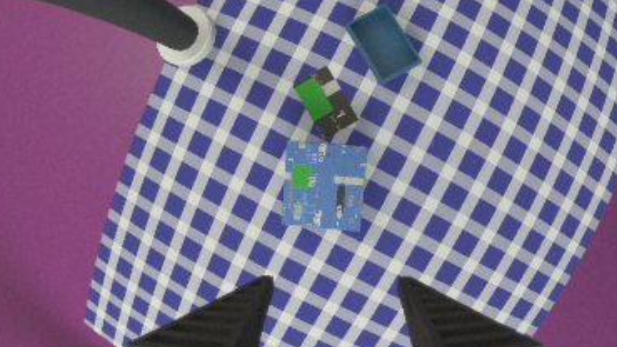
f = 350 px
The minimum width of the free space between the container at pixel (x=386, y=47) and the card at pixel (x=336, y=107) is 4.7 centimetres.
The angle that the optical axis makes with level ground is 81 deg.
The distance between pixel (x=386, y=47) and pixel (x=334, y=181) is 19.1 centimetres.
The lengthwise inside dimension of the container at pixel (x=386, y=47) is 8.4 centimetres.
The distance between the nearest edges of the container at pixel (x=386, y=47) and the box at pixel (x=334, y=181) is 8.3 centimetres.
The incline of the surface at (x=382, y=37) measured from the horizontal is 0 deg.
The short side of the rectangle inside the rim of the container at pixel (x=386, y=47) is 5.4 centimetres.
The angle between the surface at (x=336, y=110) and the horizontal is 0 deg.
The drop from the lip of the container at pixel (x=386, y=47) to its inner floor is 2.0 centimetres.
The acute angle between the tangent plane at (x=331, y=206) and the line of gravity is 90 deg.
